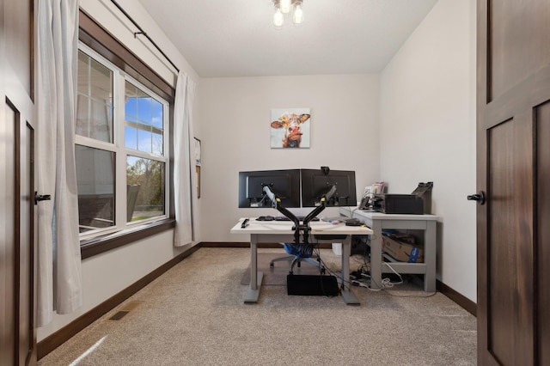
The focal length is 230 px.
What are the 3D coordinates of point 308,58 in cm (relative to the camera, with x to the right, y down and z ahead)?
(48, -178, 332)

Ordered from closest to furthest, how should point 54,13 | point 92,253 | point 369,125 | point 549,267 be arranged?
point 549,267 → point 54,13 → point 92,253 → point 369,125

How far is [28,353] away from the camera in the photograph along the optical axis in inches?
40.9

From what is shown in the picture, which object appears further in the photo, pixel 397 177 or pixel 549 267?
pixel 397 177

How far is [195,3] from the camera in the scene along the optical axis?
7.59 feet

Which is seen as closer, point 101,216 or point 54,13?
point 54,13

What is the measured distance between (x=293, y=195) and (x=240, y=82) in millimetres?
2670

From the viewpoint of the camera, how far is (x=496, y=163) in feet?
3.42

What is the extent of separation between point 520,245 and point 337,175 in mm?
1382

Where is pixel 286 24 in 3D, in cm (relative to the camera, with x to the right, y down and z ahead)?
(13, -180, 262)

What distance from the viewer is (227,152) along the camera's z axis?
154 inches

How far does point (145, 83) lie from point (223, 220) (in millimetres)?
2279

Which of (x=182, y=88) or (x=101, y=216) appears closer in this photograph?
(x=101, y=216)

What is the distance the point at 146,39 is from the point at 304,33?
1753 mm

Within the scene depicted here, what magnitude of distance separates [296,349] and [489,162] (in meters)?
1.49

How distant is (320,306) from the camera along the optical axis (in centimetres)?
201

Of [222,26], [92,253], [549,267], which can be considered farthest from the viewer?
[222,26]

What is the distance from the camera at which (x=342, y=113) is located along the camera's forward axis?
3820mm

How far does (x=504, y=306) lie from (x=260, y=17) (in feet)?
9.79

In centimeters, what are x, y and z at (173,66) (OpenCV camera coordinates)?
(-132, -151, 299)

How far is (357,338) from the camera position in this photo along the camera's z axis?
1.57 m

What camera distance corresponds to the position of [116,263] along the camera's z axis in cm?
201

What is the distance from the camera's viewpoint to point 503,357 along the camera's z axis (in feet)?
3.24
